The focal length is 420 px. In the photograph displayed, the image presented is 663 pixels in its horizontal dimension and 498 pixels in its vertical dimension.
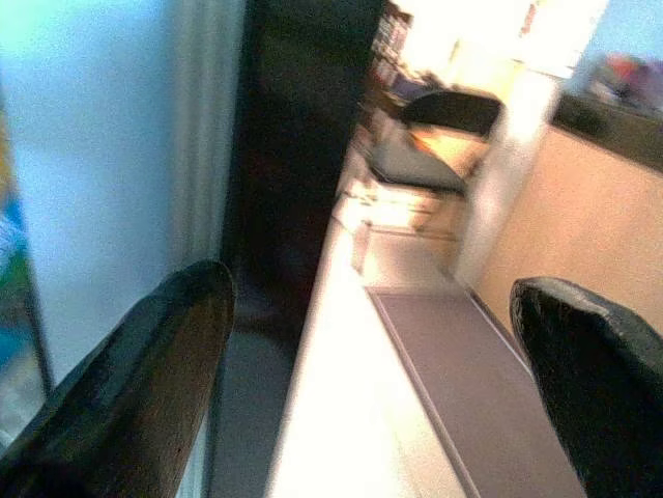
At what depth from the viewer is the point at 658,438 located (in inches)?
2.32

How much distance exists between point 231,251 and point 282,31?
0.154 ft

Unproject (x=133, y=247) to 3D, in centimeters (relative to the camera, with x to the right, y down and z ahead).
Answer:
(-4.5, 0.0, 9.5)

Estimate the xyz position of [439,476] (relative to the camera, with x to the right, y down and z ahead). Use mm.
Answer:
(235, 494, 891)

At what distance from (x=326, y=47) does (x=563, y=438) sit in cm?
8.7

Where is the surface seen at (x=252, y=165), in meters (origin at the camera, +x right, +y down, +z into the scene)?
(-0.016, -0.017, 0.085)

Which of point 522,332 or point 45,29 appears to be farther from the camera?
point 522,332

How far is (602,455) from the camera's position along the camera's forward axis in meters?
0.069

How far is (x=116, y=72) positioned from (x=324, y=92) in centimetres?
3.9

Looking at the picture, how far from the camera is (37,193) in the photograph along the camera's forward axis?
92mm

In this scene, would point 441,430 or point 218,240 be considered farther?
point 441,430

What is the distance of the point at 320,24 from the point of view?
74mm

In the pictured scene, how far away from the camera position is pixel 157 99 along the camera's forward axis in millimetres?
78

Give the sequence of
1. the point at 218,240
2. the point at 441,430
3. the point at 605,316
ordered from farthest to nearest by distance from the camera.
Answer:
the point at 441,430 > the point at 218,240 > the point at 605,316

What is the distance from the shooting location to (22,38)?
76mm

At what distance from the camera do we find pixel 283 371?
0.118 m

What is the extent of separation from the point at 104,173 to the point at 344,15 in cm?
5.9

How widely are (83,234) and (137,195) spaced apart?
0.019m

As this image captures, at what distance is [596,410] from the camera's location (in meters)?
0.071

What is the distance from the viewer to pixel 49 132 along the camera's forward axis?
0.277 ft

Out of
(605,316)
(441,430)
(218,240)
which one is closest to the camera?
(605,316)
